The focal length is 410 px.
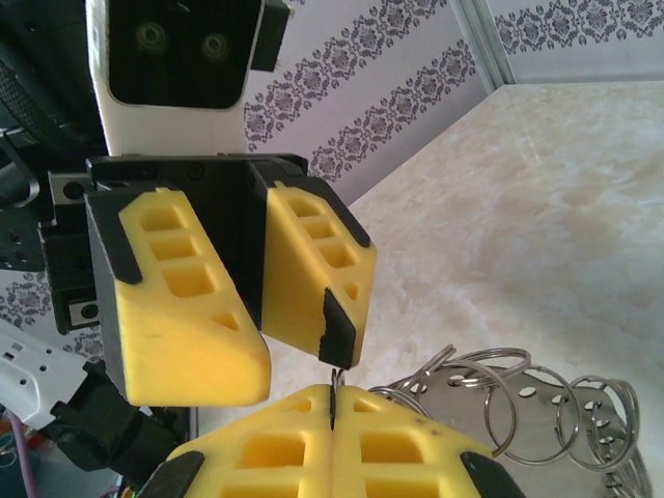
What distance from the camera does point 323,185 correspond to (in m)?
0.152

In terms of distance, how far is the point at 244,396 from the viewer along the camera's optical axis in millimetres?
93

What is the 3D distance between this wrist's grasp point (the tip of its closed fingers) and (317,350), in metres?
0.027

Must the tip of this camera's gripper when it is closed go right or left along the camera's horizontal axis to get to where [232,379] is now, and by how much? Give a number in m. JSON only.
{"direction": "left", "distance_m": 0.023}

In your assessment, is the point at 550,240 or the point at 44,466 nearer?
the point at 550,240

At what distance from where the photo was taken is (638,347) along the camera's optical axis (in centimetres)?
28.2

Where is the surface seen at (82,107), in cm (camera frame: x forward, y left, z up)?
(17.1, 10.6, 6.2)

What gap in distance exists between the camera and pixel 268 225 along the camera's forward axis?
138mm

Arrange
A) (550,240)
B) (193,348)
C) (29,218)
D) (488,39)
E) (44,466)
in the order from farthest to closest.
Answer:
(488,39), (44,466), (550,240), (29,218), (193,348)

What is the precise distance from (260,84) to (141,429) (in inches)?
20.74

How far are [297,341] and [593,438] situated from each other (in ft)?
0.643

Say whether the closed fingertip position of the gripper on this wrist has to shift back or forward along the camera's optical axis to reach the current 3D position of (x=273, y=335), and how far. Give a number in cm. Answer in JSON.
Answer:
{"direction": "forward", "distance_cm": 5.0}

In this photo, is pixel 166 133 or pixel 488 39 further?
pixel 488 39

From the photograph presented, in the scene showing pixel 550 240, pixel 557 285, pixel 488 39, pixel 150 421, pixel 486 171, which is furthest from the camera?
pixel 488 39

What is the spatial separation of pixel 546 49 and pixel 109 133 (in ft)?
2.383

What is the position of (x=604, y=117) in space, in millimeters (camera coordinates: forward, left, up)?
(497, -335, 167)

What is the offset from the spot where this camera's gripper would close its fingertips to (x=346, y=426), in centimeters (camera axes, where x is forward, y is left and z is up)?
(-2.2, -0.2, 0.5)

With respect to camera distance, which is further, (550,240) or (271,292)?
(550,240)

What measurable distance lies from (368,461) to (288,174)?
10.4 centimetres

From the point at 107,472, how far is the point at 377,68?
0.744m

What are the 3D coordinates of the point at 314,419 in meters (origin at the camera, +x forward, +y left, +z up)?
(0.074, 0.003, -0.030)

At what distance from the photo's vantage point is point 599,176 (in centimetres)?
42.7

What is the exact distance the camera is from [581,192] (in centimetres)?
42.6

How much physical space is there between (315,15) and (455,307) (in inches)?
20.70

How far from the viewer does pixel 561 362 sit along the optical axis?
30.6 cm

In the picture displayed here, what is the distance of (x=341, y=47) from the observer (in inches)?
26.90

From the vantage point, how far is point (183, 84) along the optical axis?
0.435ft
